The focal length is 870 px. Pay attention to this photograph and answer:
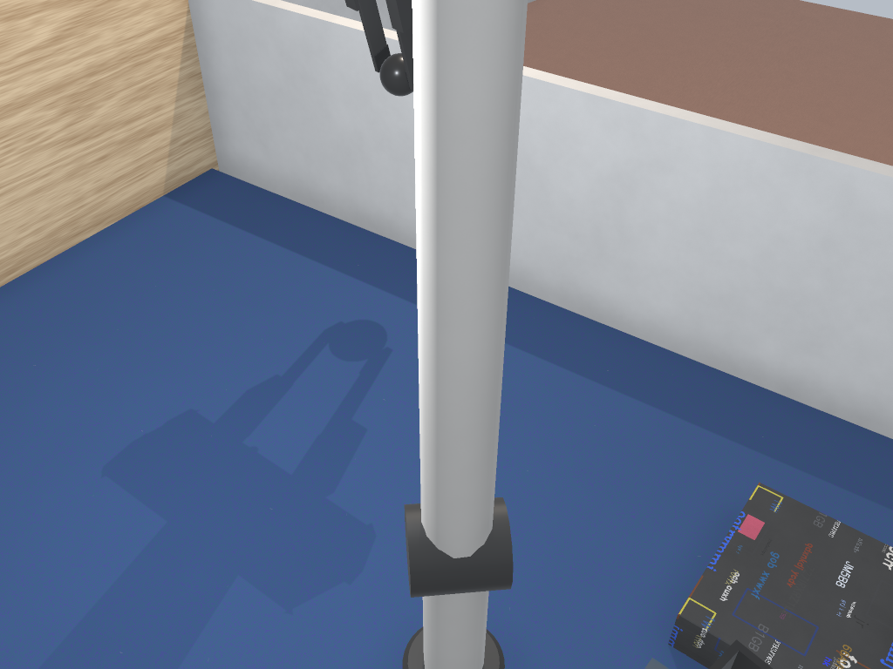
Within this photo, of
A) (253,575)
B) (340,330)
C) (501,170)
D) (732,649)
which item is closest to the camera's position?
(501,170)

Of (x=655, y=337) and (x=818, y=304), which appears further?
(x=655, y=337)

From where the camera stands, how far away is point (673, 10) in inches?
169.64

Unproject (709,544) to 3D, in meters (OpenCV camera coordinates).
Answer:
(0.228, 0.182, 0.750)

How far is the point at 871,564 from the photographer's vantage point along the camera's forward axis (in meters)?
0.685

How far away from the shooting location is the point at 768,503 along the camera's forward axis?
2.398 feet

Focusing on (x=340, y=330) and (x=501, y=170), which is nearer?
(x=501, y=170)

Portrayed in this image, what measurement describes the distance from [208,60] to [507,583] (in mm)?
884

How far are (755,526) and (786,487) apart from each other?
0.107m

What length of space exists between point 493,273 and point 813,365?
1.994 feet

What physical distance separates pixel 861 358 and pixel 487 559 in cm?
51.4

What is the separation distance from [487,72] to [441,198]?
0.057 meters

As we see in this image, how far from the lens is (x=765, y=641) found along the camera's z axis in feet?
2.077

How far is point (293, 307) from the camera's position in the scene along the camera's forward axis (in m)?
0.996

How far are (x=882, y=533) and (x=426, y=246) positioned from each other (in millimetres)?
586

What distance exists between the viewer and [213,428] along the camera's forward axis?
0.851 metres

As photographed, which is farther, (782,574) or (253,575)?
(253,575)

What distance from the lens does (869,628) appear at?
2.106 feet

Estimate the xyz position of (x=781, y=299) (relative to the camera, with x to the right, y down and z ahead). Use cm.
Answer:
(33.2, -3.5, 85.7)

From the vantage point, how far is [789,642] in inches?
24.91

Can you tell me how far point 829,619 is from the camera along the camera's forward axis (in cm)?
64.7

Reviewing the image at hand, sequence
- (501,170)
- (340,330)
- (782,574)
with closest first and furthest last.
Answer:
(501,170)
(782,574)
(340,330)

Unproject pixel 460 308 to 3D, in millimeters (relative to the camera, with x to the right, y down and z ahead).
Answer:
(7, -12, 392)
